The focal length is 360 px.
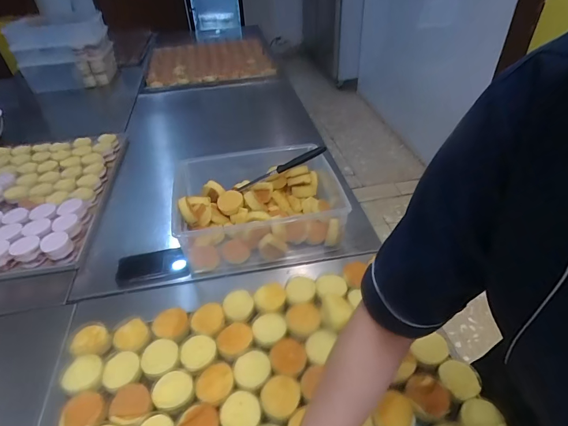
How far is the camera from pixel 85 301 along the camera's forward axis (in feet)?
2.37

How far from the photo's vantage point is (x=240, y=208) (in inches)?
31.73

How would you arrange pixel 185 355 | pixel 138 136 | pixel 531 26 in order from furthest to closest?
1. pixel 531 26
2. pixel 138 136
3. pixel 185 355

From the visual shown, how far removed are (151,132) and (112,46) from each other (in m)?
0.73

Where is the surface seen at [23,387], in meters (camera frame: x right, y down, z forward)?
(-0.616, 0.414, 0.846)

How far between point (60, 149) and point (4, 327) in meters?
0.49

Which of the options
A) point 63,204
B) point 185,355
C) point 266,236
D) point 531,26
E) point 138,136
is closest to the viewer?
point 185,355

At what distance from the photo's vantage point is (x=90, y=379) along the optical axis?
0.53 m

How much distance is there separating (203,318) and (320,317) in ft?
0.64

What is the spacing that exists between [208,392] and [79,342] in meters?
0.24

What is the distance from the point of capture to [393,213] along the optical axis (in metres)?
2.02

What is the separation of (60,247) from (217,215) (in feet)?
1.08

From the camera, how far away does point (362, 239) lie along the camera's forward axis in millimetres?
810

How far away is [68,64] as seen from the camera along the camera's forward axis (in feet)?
4.96

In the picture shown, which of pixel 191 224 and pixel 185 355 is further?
pixel 191 224

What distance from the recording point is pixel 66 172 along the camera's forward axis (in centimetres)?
95.7

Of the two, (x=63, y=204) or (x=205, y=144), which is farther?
(x=205, y=144)

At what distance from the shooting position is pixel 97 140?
1.07 m

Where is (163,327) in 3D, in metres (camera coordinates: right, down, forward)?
(-0.199, 0.189, 0.591)

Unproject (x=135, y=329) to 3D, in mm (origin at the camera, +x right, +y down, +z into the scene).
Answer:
(-244, 192, 585)

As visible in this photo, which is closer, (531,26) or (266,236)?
(266,236)

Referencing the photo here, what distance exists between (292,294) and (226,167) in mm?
435

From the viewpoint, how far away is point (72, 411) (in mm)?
501
